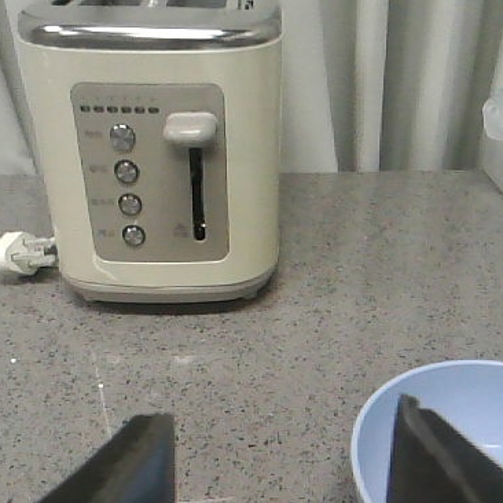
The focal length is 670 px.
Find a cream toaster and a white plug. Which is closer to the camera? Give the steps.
Cream toaster: pixel (151, 94), depth ≈ 36.8 cm
White plug: pixel (21, 253), depth ≈ 47.9 cm
Comparison: 36.8 < 47.9
Answer: cream toaster
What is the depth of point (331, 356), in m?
0.418
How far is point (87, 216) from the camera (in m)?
0.410
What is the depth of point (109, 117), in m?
0.375
